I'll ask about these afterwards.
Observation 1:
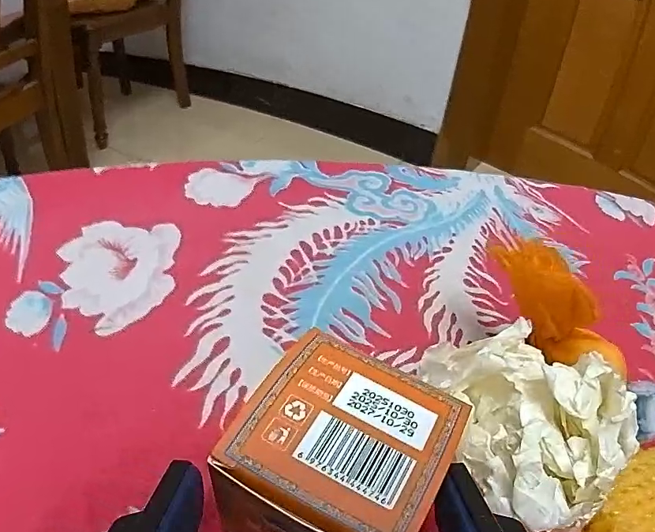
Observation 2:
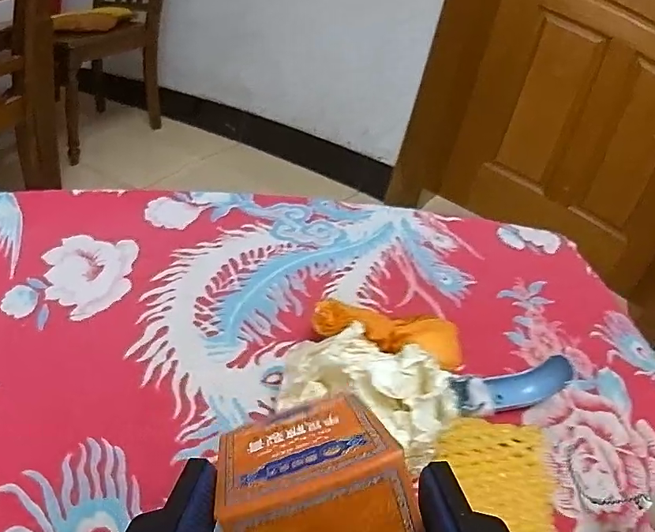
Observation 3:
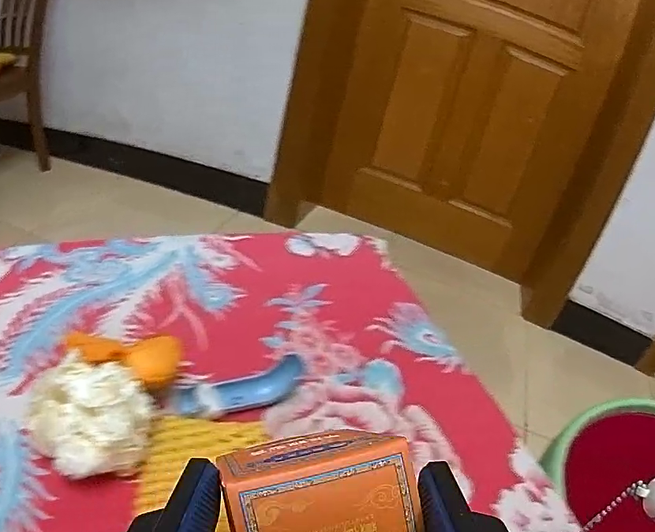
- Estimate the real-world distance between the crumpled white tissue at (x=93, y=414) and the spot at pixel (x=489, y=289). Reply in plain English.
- It comes to 58.5 in.
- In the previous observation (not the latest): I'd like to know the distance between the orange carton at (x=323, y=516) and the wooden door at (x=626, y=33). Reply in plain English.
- The distance is about 60.7 in.
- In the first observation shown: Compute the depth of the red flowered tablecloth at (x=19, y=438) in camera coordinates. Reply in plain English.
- Somewhere near 5.2 in.
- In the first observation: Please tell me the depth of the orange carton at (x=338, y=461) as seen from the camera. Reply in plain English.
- Roughly 3.6 in from the viewpoint.
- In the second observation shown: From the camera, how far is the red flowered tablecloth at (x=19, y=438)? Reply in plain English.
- That's 6.5 in.
